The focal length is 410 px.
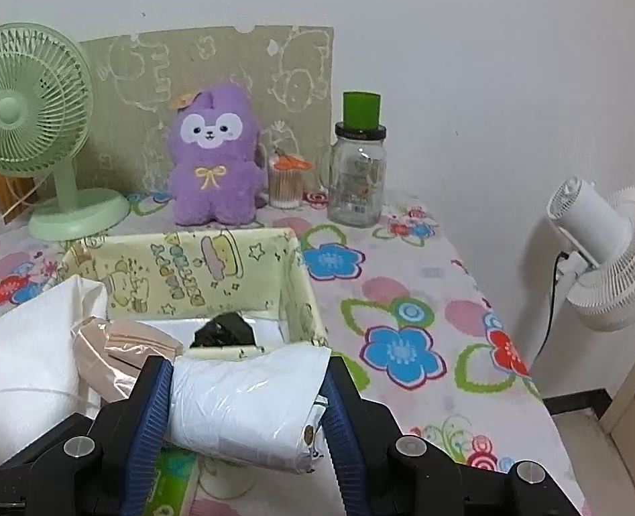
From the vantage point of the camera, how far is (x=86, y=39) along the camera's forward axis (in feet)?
1.784

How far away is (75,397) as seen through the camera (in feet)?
0.378

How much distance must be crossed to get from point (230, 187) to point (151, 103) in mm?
228

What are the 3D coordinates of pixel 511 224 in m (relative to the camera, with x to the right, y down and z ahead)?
(0.403, -0.068, 0.786)

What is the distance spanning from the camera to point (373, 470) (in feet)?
0.243

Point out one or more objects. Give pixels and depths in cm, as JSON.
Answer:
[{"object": "yellow fabric bin", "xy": [294, 287], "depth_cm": 30.2}]

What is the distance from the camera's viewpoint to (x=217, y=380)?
0.108m

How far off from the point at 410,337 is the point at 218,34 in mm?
528

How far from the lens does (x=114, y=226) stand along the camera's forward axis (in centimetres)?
56.7

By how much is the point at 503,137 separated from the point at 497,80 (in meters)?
0.107

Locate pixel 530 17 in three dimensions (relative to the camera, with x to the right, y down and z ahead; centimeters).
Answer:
(40.9, -42.9, 58.8)

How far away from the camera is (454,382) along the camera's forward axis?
342 mm

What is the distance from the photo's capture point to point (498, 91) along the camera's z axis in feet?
2.150

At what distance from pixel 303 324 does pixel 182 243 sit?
0.141 metres

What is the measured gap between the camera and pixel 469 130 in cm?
68.7

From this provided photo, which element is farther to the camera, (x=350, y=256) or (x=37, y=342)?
(x=350, y=256)

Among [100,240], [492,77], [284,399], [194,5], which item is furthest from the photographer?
[492,77]

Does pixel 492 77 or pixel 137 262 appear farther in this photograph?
pixel 492 77
